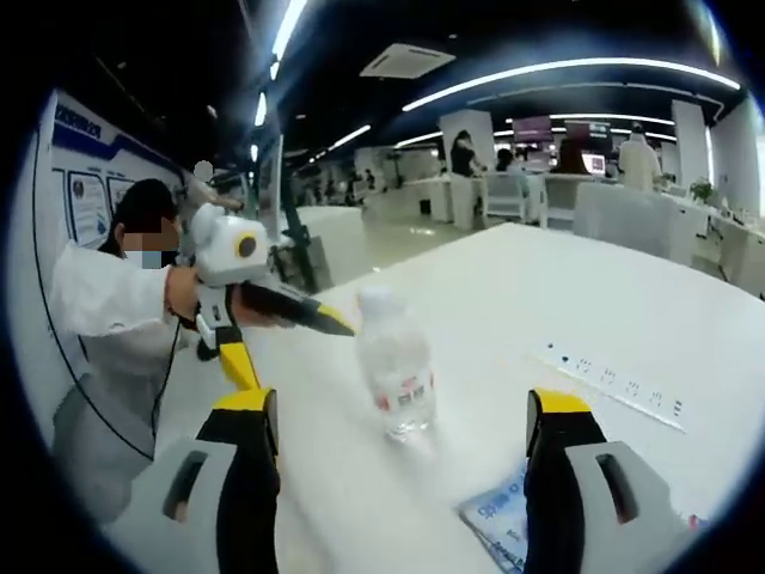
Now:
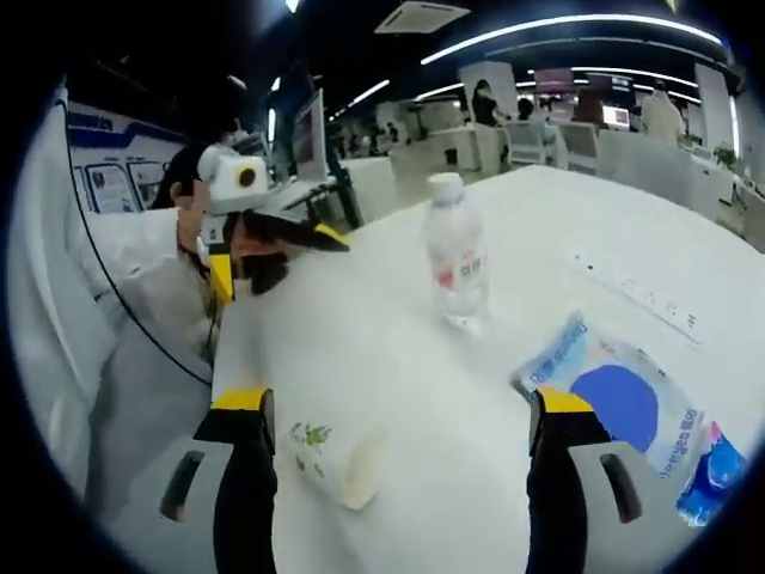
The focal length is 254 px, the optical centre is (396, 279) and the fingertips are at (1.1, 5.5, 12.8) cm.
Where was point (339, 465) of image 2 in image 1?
out of view
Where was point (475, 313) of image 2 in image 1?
[420, 428]
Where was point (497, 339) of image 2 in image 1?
[446, 458]
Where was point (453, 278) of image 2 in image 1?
[390, 406]
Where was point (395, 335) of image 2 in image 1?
[334, 449]
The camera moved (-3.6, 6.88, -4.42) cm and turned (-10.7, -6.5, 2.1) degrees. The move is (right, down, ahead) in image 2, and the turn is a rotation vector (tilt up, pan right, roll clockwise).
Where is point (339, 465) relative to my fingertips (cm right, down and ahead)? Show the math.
Same point in image 1: out of view, so can't triangulate
Depth ≈ 13.4 cm
Right of the camera ≈ -3.8 cm
Down from the camera ≈ 12.6 cm
Offset = (right, down, depth) - fingertips = (-3.8, 12.6, 13.4) - (1.1, 5.5, 12.8) = (-4.9, 7.1, 0.6) cm
Between the fingers? no
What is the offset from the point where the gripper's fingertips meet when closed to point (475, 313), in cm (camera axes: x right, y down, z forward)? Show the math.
Same point in image 1: (420, 428)
Lens distortion: too large to triangulate
Depth ≈ 28.8 cm
Right of the camera ≈ 9.3 cm
Down from the camera ≈ 4.0 cm
Offset = (right, down, depth) - fingertips = (9.3, 4.0, 28.8) - (1.1, 5.5, 12.8) = (8.2, -1.5, 16.0) cm
Between the fingers? no
